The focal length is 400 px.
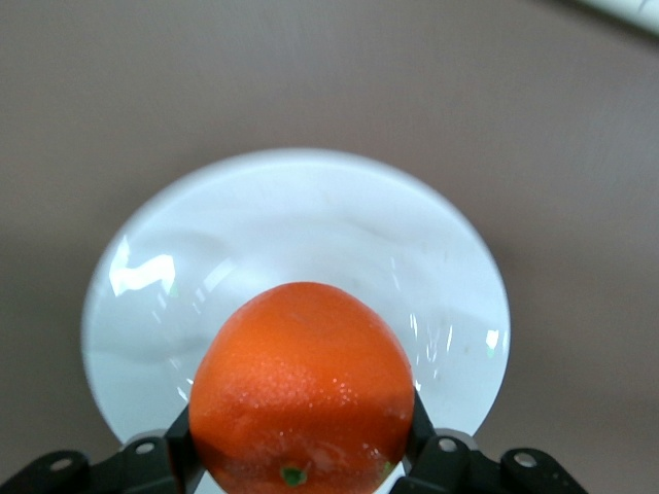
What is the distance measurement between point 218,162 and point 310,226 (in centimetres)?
5.9

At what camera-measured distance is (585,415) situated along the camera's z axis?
286 millimetres

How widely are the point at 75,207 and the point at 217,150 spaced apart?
0.082 m

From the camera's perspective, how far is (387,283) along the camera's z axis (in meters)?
0.228

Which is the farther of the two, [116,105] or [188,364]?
[188,364]

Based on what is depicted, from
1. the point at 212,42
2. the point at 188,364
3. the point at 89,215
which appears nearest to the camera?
the point at 212,42

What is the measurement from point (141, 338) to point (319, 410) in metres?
0.147

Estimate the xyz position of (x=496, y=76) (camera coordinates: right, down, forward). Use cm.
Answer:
(8.5, -9.1, 20.5)

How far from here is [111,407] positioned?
0.220m

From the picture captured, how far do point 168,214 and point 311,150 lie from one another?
7.9 centimetres

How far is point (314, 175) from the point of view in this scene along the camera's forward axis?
0.192 metres

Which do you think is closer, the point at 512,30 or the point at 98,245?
the point at 512,30

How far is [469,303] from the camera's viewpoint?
0.738 ft

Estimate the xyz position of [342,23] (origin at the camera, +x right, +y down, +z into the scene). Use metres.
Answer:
(0.005, -0.111, 0.192)

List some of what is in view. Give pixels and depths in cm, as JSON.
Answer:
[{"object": "white plate", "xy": [288, 232], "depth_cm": 21.2}, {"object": "orange", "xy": [302, 386], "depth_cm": 11.0}]

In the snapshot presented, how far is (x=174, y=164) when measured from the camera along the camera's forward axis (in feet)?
0.683

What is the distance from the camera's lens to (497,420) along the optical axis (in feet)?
0.926

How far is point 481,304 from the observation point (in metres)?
0.224
